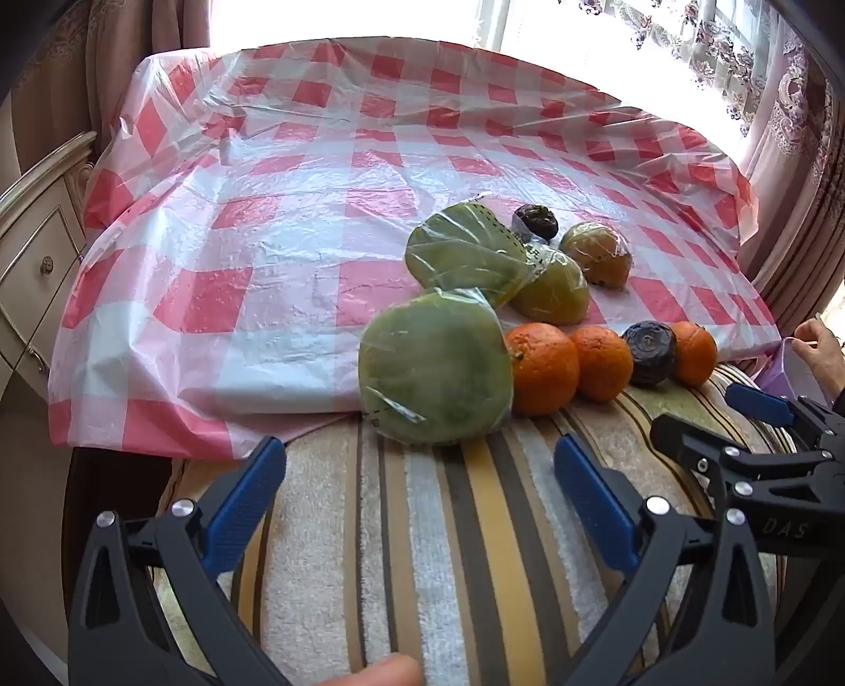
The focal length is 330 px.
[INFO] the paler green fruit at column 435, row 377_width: 59 mm
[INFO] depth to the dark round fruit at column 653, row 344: 154 mm
